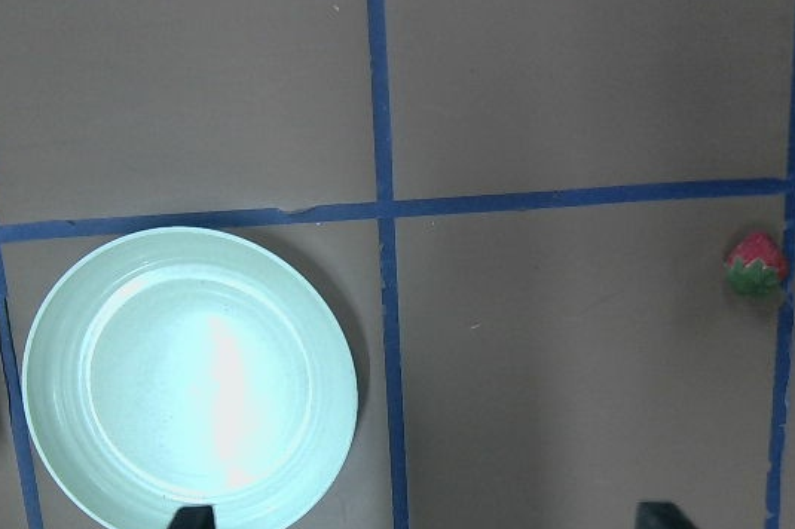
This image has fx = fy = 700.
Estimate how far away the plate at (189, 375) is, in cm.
41.4
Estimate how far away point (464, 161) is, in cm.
40.6
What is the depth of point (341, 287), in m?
0.421
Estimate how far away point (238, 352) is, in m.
0.425
